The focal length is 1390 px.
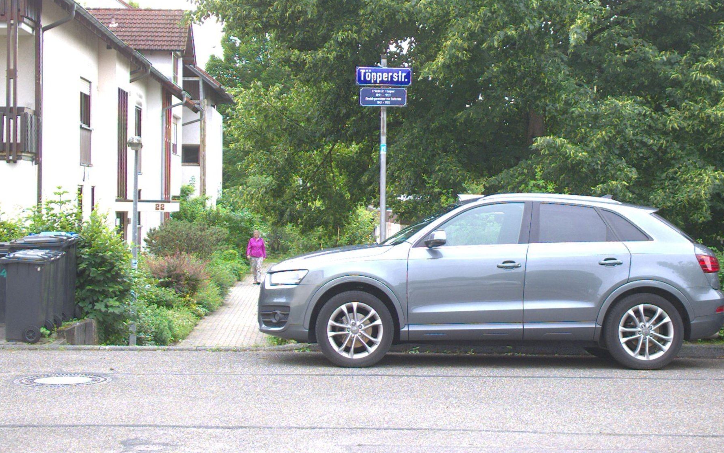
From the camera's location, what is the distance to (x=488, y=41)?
15267 mm

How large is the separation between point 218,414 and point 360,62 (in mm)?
8912

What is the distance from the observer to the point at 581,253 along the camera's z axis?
12429 millimetres

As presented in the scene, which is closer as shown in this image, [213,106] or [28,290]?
[28,290]

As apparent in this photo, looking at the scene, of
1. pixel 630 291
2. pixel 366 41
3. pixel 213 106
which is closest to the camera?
pixel 630 291

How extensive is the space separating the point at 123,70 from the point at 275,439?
102ft

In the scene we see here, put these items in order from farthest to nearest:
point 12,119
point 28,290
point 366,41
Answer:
point 12,119 > point 366,41 > point 28,290

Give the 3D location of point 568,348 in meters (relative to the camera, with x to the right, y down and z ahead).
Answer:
(1.85, 1.08, 12.49)

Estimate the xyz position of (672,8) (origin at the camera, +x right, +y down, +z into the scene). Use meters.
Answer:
(3.83, -2.67, 17.21)

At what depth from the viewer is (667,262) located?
40.8 feet

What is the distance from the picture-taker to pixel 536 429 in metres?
9.28

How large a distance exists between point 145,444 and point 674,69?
1005 cm

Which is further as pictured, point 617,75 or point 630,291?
point 617,75

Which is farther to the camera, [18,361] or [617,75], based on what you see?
[617,75]

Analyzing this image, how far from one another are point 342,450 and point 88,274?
922 centimetres

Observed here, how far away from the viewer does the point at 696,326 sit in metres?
12.5

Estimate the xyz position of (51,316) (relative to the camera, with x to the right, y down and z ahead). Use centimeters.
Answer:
(-332, 95, 1488)

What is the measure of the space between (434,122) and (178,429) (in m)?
9.98

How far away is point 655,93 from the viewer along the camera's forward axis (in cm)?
1673

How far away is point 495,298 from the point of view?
12403 mm

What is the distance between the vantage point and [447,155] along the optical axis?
59.4 ft

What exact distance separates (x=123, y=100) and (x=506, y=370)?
91.1ft

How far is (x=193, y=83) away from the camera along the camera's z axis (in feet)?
184
